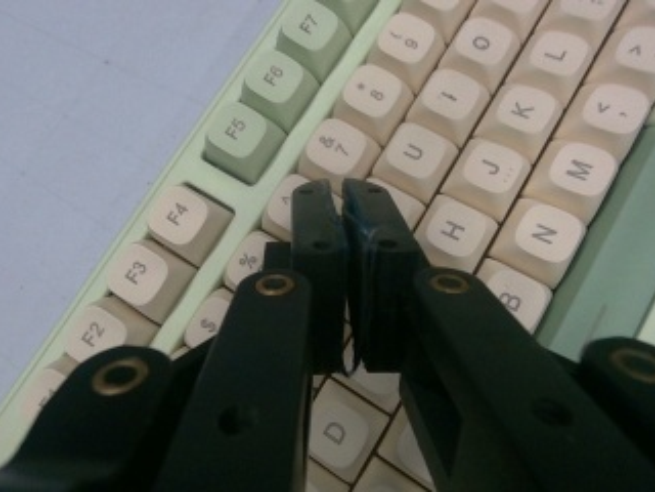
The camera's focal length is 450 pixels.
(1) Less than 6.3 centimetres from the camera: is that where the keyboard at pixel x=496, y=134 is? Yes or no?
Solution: no
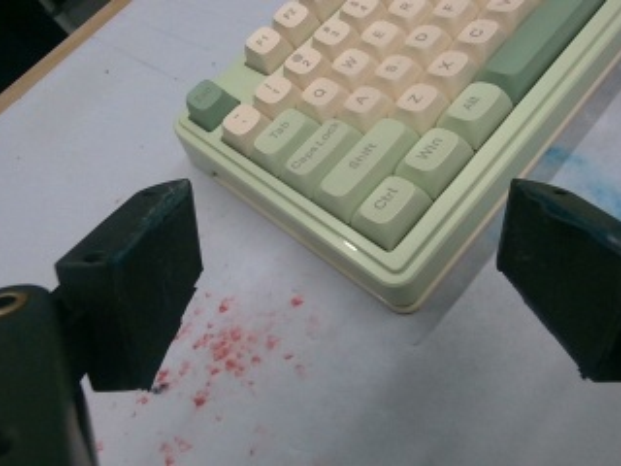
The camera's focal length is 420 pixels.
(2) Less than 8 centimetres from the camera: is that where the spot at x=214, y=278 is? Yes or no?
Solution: no
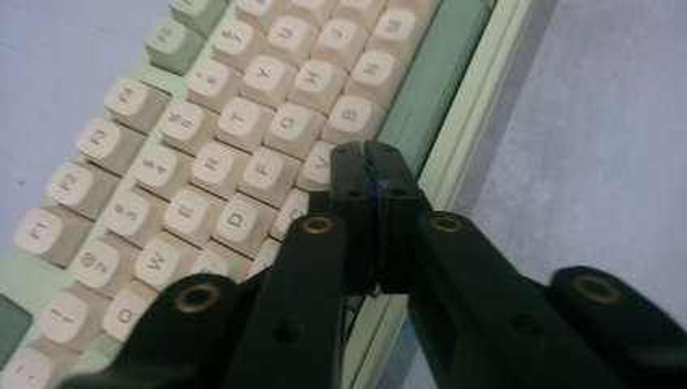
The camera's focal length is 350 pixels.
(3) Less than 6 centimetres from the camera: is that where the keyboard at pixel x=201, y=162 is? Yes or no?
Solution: no
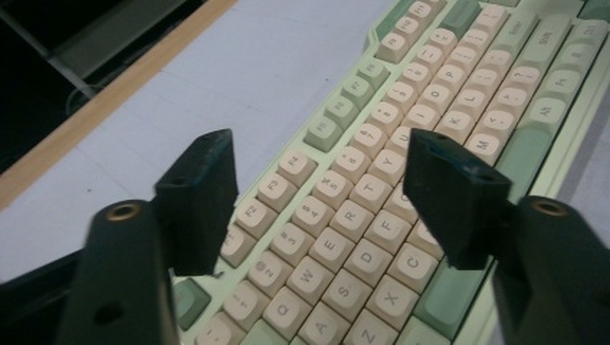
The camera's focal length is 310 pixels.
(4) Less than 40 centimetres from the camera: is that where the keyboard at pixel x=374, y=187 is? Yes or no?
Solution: yes
